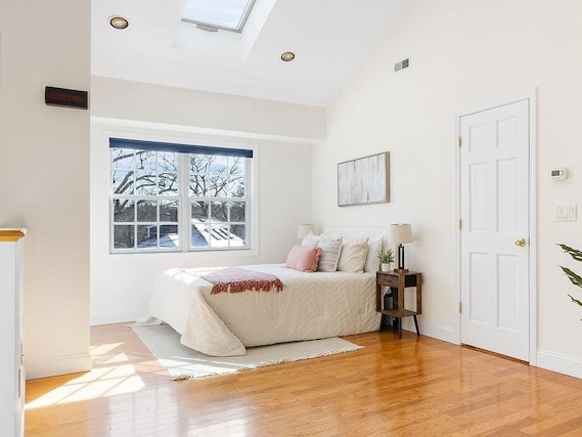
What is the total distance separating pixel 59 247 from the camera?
3.37 meters

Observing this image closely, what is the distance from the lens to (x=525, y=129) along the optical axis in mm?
3562

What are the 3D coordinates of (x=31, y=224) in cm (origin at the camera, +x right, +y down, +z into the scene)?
(-183, 4, 328)

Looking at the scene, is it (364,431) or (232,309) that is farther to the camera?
(232,309)

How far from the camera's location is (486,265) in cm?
390

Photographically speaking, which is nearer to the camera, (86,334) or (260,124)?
(86,334)

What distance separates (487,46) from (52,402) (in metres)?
4.17

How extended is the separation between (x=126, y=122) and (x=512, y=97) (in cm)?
385

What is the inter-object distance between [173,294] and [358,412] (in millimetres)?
2338

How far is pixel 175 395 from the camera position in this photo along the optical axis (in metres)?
2.93

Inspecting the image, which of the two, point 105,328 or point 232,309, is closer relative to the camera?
point 232,309

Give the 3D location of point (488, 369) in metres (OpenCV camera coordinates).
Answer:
(1.47, 1.12, 3.41)

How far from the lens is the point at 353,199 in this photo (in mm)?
5548

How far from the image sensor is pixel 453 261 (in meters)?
4.21

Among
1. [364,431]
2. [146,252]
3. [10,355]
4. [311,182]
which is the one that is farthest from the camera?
[311,182]

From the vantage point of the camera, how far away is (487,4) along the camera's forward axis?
3896mm

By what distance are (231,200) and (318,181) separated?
1.22 m

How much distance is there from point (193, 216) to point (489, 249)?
352 centimetres

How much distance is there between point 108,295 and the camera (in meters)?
5.23

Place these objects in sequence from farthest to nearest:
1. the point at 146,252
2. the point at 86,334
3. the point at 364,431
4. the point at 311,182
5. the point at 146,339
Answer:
1. the point at 311,182
2. the point at 146,252
3. the point at 146,339
4. the point at 86,334
5. the point at 364,431

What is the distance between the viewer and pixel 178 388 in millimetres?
3058

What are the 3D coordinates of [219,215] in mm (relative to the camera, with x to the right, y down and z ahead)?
(-930, -40, 6026)

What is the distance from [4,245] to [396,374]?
2605 millimetres
